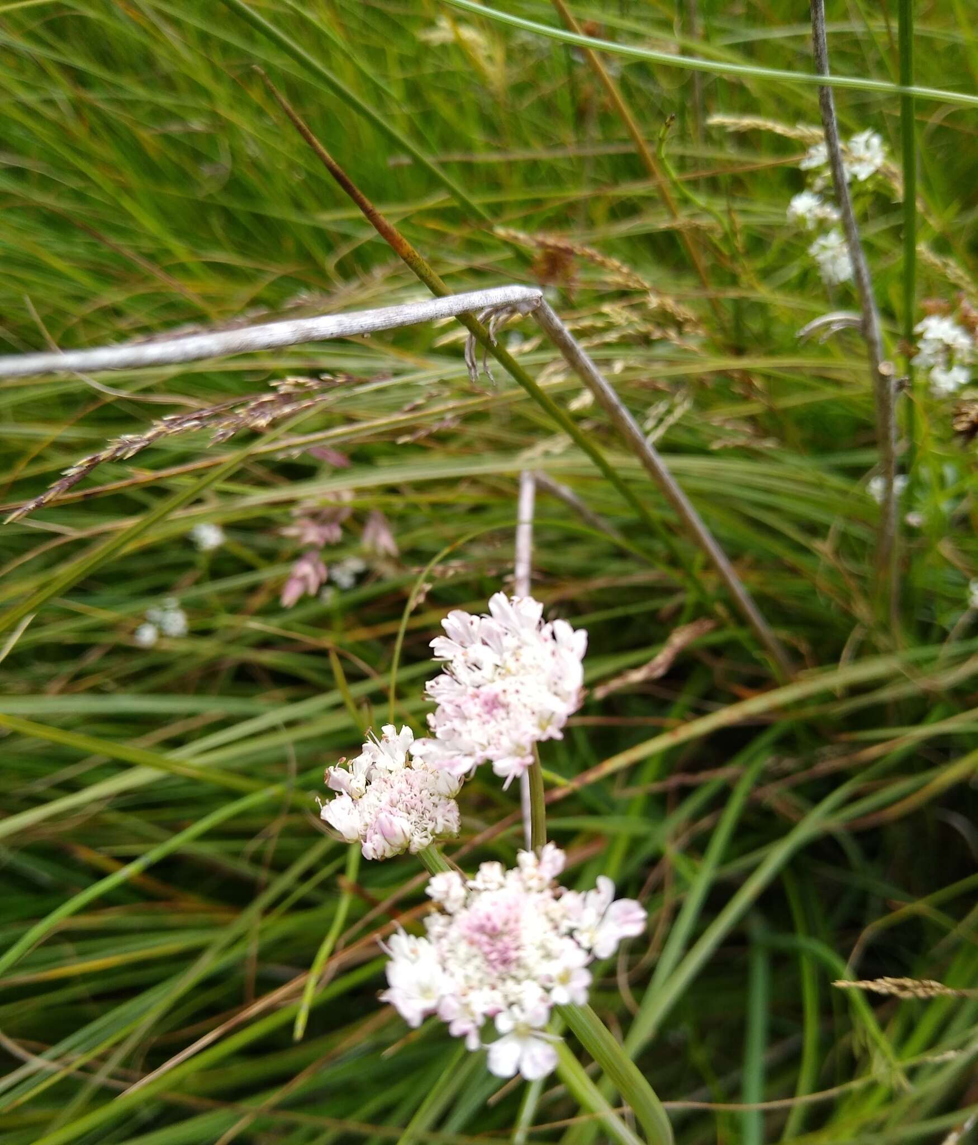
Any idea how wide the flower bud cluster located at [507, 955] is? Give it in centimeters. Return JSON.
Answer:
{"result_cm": 2.2}
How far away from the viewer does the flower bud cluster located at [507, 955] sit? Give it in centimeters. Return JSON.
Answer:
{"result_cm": 11.4}
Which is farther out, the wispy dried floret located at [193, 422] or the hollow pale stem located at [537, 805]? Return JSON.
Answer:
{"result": "wispy dried floret"}
